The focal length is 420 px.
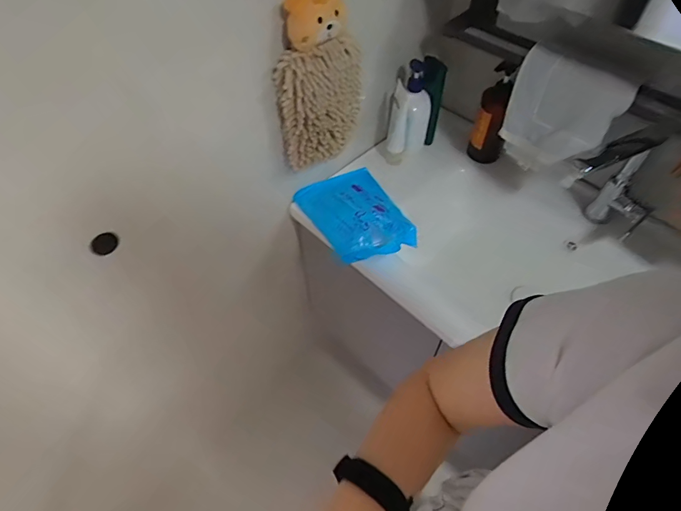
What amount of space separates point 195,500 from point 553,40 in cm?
159.7

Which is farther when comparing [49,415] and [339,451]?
[339,451]

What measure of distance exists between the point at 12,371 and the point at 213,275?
0.582 m

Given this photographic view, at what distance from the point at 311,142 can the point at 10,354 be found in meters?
1.037

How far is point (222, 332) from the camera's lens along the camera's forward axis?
1.422m

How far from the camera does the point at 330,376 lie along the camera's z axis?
1.481 meters

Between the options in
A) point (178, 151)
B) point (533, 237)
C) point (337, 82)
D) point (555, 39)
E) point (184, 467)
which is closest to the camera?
point (337, 82)

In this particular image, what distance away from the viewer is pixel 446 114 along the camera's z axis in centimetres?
102.4

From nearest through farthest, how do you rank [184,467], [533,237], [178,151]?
1. [533,237]
2. [178,151]
3. [184,467]

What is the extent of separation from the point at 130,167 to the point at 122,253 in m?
0.260

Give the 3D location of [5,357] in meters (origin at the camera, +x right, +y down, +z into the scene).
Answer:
(-0.894, 0.271, 1.124)

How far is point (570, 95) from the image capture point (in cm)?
73.1

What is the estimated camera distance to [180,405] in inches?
55.35

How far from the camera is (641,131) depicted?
2.292ft

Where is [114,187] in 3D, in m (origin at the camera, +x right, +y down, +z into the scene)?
(-0.650, -0.196, 1.208)

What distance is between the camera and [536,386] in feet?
0.926

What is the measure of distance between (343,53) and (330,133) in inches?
5.24

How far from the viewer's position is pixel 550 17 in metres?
0.672

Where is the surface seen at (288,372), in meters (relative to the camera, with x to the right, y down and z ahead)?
(-0.183, 0.410, 1.475)

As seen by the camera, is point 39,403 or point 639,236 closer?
point 639,236

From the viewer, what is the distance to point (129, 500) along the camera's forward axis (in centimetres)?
129.2

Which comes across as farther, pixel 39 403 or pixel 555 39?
pixel 39 403

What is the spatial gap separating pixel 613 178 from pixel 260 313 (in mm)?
1059
